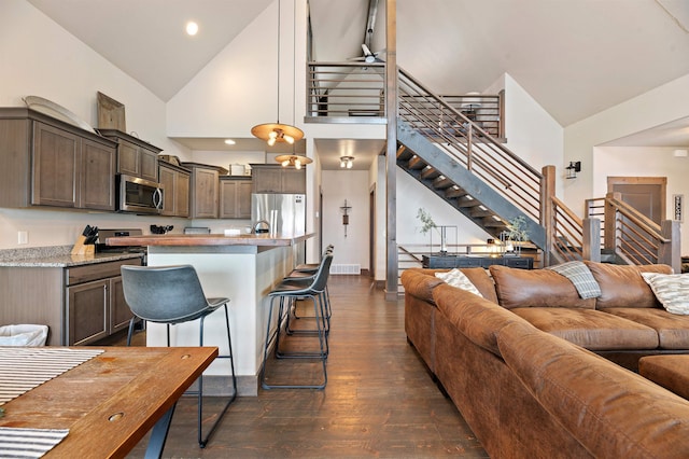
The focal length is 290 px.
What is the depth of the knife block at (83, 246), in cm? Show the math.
Edges: (71, 249), (95, 249)
Real size ~ 24.9 cm
Size in the image = 95 - 71 = 24 px
Distance = focal length * real size / size in the image = 290 * 24.9 / 24 = 300.9 cm
